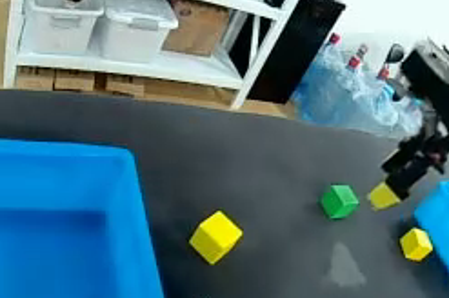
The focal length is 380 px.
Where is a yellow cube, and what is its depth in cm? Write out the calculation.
Pixel: (219, 233)
Opposite edges: (199, 253), (232, 220)
Size in pixels = √((232 − 199)² + (253 − 220)²) = 47 px
Actual size ≈ 4.2 cm
Depth = focal length × actual size / size in pixels = 380 × 4.2 / 47 = 34.0 cm
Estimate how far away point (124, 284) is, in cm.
26.7
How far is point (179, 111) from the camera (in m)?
0.477
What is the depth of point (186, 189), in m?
0.392
